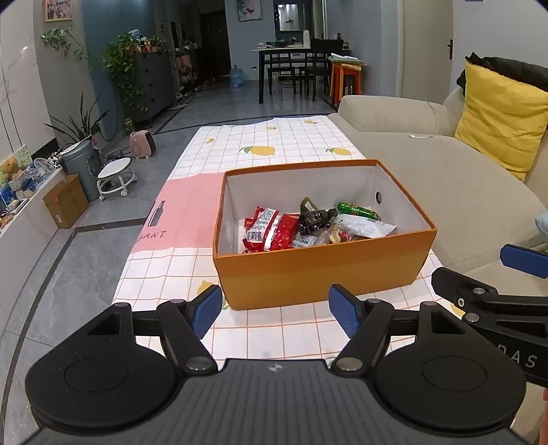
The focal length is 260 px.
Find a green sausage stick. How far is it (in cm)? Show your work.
Location: (357, 210)
Edge pixels: (335, 206), (378, 214)
Apparent span = sqrt((378 - 335)^2 + (214 - 206)^2) = 44 px
True span ≈ 8.3 cm
Depth = focal length * true span / apparent span = 260 * 8.3 / 44 = 49.0 cm
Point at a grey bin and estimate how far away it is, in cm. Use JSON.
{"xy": [80, 164], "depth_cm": 124.0}
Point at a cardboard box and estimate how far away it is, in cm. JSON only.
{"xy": [65, 201], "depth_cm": 115.7}
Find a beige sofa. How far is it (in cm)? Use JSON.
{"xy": [445, 178], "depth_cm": 59.6}
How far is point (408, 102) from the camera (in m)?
0.98
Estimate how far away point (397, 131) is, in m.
0.92
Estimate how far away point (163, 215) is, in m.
0.53
